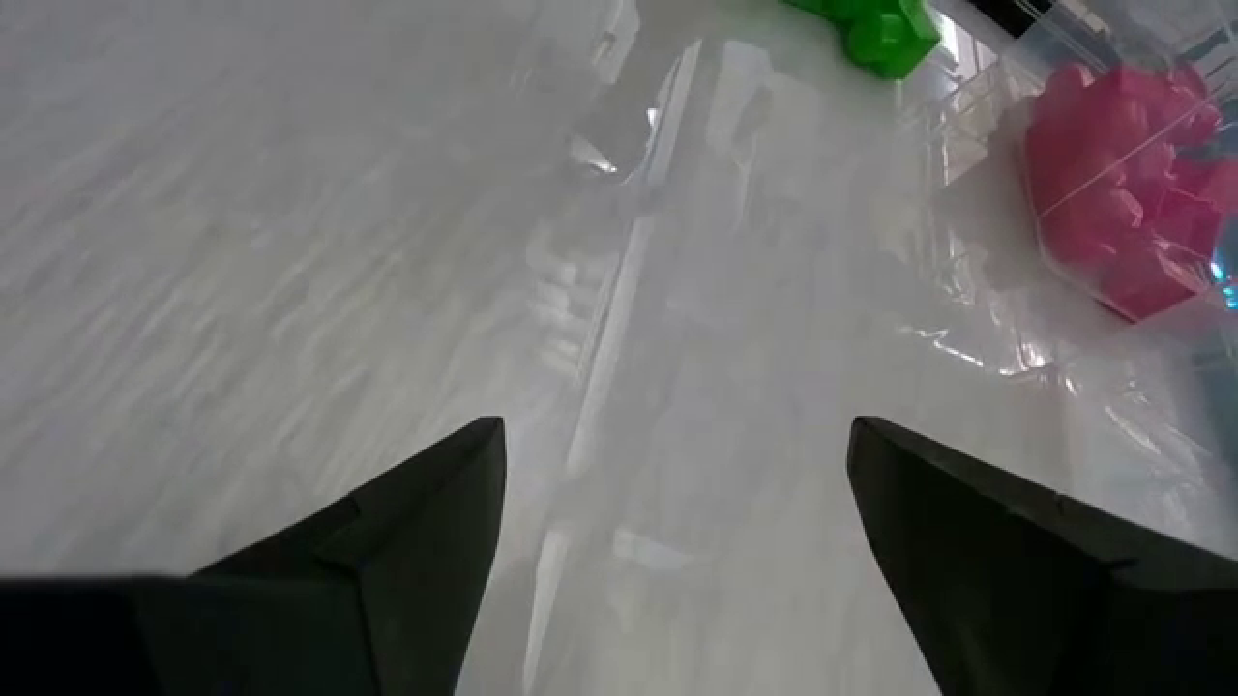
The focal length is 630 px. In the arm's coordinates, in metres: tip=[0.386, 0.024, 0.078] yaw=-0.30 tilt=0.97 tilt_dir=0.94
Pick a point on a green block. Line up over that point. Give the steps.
Green block: pixel (892, 37)
Going straight down, the gripper lands at: (528, 551)
Gap right in the picture ≈ 0.177 m
Gap up in the picture ≈ 0.291 m
Picture right, in the arm's axes = (cos(yaw), sin(yaw)) = (cos(-0.30), sin(-0.30)) = (0.955, -0.296)
Picture up, in the arm's axes = (-sin(yaw), cos(yaw)) = (0.296, 0.955)
Move = gap right × picture right + gap up × picture up = 0.177 × (0.955, -0.296) + 0.291 × (0.296, 0.955) = (0.255, 0.226) m
New position = tip + move = (0.386, 0.024) + (0.255, 0.226) = (0.641, 0.250) m
Distance to move = √(0.255² + 0.226²) = 0.341 m
Lined up to begin with (within 0.02 m)? 0.341 ≥ 0.02, so no
